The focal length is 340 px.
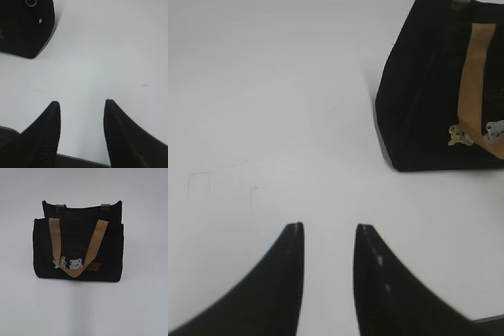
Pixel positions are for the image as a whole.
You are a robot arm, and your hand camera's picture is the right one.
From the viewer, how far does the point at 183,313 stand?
1.096ft

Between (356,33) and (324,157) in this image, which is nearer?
(324,157)

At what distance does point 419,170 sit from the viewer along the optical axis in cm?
44.9

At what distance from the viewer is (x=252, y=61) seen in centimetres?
60.9

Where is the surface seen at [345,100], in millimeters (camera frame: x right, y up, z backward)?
(15, 108, -547)

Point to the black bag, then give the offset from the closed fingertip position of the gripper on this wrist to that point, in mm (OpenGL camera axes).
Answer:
[427,105], offset (101, 97, -255)

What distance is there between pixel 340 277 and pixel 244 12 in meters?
0.61

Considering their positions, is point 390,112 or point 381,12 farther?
point 381,12

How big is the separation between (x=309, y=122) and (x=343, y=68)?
147 millimetres

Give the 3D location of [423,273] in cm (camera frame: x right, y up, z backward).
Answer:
(9.1, -11.0, -36.7)

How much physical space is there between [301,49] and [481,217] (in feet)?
1.40

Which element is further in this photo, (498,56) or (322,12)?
(322,12)

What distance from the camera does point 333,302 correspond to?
345 millimetres

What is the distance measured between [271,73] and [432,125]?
31.4 cm

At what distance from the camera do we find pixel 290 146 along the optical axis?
18.88 inches

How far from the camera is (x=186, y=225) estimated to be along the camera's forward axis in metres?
0.40

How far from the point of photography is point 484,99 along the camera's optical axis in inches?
14.42

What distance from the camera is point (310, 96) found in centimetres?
55.1
